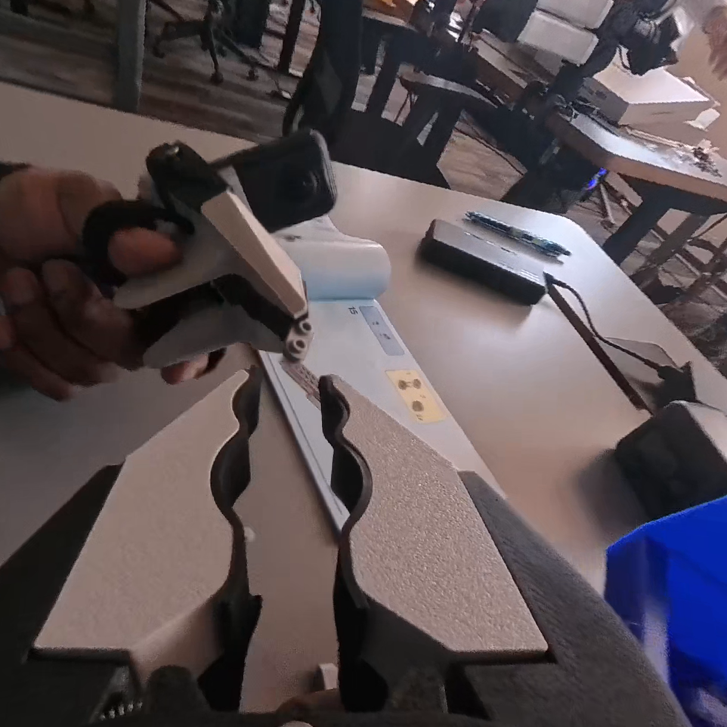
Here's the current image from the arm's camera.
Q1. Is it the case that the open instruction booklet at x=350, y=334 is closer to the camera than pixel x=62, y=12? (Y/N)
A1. Y

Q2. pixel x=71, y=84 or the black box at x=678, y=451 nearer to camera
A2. The black box at x=678, y=451

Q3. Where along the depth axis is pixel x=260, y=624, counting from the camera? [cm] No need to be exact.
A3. About 20 cm

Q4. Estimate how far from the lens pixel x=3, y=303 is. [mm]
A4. About 193 mm

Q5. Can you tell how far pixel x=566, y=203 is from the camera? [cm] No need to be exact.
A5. About 138 cm

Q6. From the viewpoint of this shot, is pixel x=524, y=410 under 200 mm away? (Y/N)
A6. N

